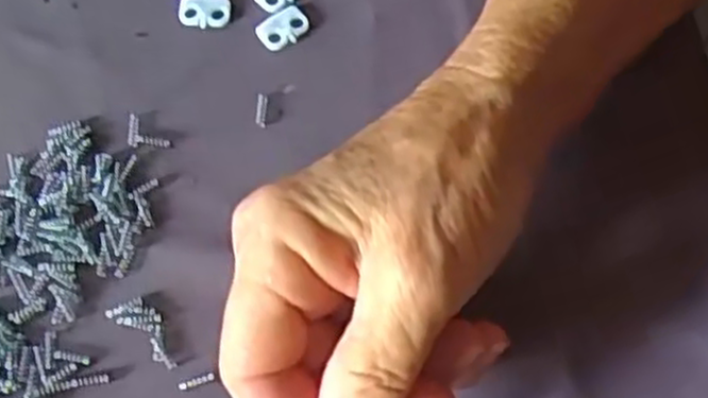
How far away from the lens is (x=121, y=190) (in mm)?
287

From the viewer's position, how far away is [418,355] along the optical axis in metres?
0.21

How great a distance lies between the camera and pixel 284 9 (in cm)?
31.3

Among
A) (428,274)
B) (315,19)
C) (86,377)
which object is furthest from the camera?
(315,19)

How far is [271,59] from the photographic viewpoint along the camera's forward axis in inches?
12.15

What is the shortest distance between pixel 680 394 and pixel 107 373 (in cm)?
18.3

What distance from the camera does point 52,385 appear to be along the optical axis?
0.27m

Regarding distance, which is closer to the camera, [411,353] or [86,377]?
[411,353]

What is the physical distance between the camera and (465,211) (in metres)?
0.21

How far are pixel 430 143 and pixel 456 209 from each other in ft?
0.06

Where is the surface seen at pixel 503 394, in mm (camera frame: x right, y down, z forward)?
(47, 62, 262)

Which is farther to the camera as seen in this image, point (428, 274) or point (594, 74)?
point (594, 74)

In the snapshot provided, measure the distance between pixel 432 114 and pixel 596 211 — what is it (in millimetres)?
89

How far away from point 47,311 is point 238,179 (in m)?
0.08

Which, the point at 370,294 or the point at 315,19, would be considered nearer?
the point at 370,294

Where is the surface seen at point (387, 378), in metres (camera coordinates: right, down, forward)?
(0.008, 0.045, 0.208)

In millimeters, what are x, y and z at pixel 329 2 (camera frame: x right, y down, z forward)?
(-9, -73, 314)

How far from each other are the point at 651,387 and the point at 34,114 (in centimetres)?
22.8

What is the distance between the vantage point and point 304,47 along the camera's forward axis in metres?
0.31

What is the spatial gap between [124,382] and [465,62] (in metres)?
0.15

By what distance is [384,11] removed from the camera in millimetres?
316

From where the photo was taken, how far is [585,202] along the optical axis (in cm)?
28.3

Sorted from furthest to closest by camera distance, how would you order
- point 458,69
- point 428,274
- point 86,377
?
1. point 86,377
2. point 458,69
3. point 428,274
